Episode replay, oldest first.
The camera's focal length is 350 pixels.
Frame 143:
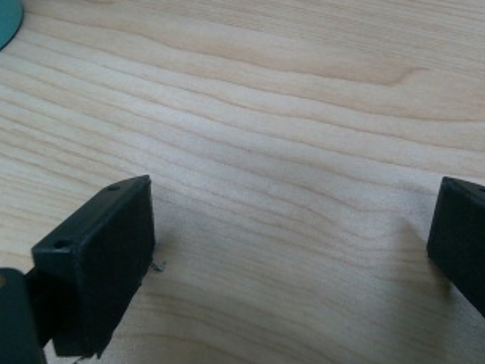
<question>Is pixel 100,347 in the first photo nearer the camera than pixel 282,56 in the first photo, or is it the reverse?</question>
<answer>Closer: pixel 100,347 in the first photo</answer>
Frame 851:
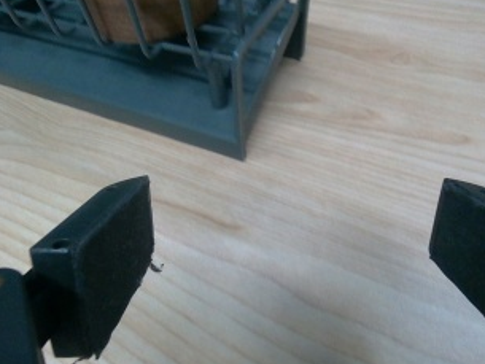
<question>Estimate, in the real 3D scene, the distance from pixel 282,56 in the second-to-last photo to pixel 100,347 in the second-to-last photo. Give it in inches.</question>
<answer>That's roughly 4.6 inches.</answer>
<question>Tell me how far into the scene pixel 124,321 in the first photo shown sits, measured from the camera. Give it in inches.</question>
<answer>The depth is 3.7 inches.</answer>
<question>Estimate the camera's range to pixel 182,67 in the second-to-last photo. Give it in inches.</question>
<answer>Maybe 5.4 inches.</answer>
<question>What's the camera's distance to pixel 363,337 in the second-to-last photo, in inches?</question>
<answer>Its depth is about 3.5 inches.</answer>
